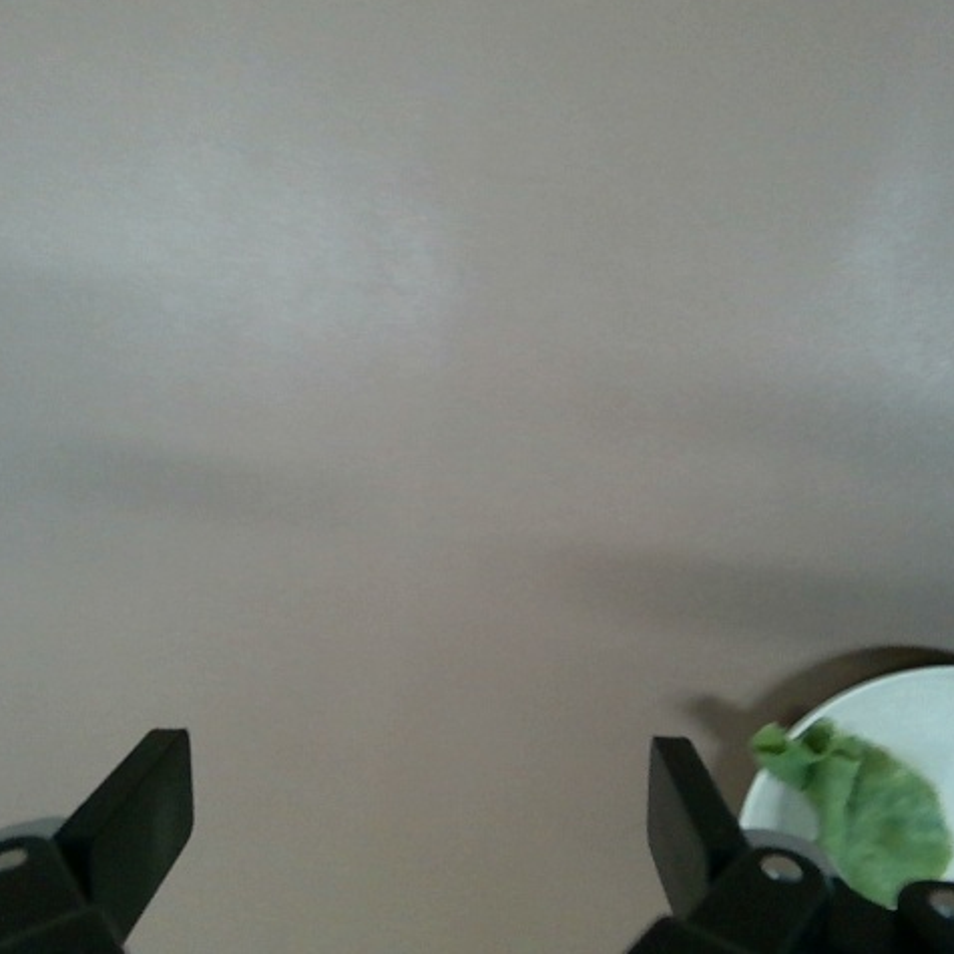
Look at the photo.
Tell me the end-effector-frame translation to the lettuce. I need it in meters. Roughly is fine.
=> right: 0.22 meters; down: 0.13 meters; forward: 0.23 meters
